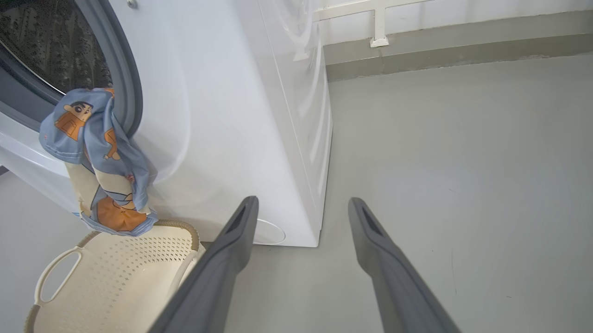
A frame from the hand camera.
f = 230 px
the point at column 321, row 169 distance from viewpoint (millimeters)	478
est. distance the point at column 247, row 165 to the point at column 382, row 267 (millimeters)	240
measured depth of the point at column 382, row 267 (millimeters)	68
the point at column 237, row 138 distance to camera (millimeters)	257
